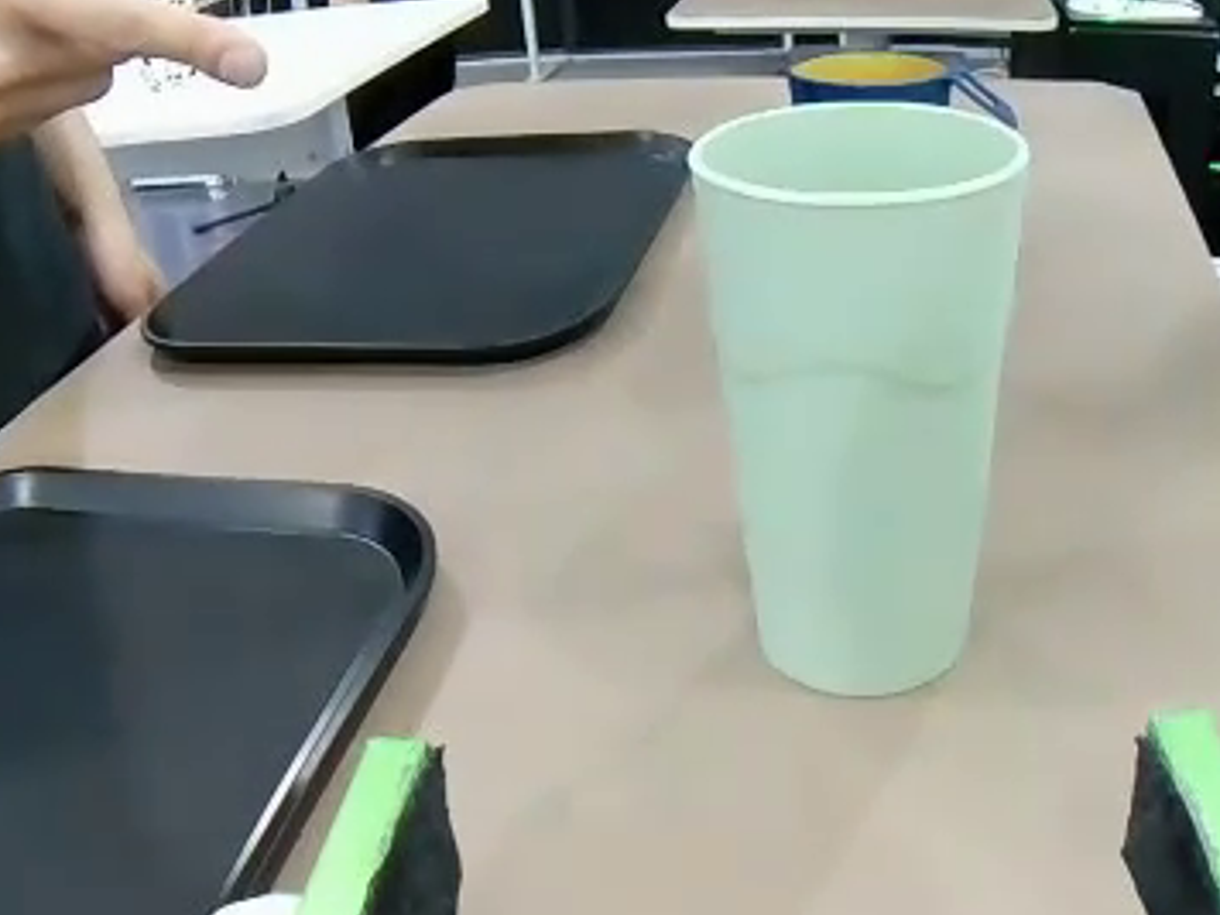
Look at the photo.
gripper opening for the tumbler:
7.3 cm
the tumbler camera depth:
31.1 cm
the tumbler longest dimension:
17.3 cm
